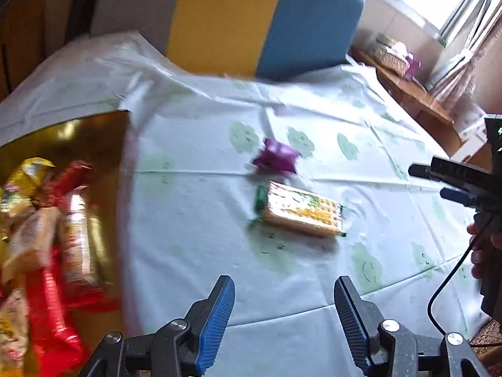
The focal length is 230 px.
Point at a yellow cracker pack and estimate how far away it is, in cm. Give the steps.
Pixel: (302, 212)
Opposite edges: (256, 198), (341, 222)
Size in the image = √((341 − 256)² + (222 − 198)²) = 88 px
Physical size ≈ 10.3 cm
Distance = focal length × physical size ÷ size in the image = 230 × 10.3 ÷ 88 = 26.9 cm
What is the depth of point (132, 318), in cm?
14.8
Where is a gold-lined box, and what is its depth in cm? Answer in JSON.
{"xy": [98, 132], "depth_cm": 19.1}
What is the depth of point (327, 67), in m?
0.835
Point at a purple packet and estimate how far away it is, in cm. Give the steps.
Pixel: (275, 155)
Opposite edges: (260, 151), (296, 167)
Size in the image = √((296 − 260)² + (167 − 151)²) = 39 px
Physical size ≈ 4.8 cm
Distance = focal length × physical size ÷ size in the image = 230 × 4.8 ÷ 39 = 28.3 cm
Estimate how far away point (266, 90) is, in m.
0.397
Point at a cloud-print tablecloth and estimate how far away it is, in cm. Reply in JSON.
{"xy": [327, 125], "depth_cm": 40.4}
